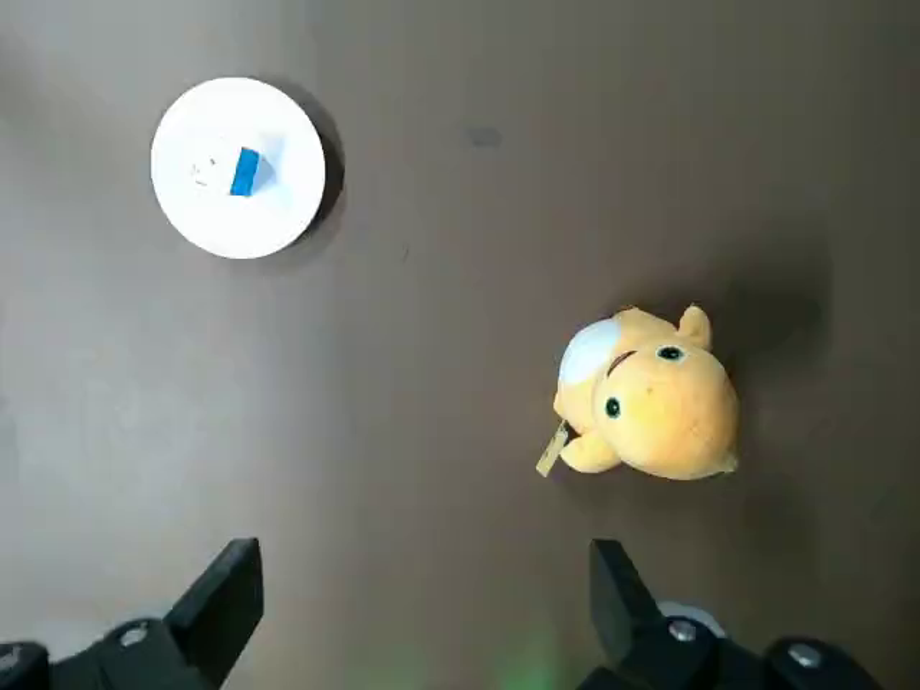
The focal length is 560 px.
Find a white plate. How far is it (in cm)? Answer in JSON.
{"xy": [222, 115], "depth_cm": 58.2}
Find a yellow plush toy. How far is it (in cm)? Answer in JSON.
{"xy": [647, 401], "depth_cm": 41.6}
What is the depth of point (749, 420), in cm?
63.5
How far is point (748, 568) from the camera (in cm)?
66.1
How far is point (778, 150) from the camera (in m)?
0.591
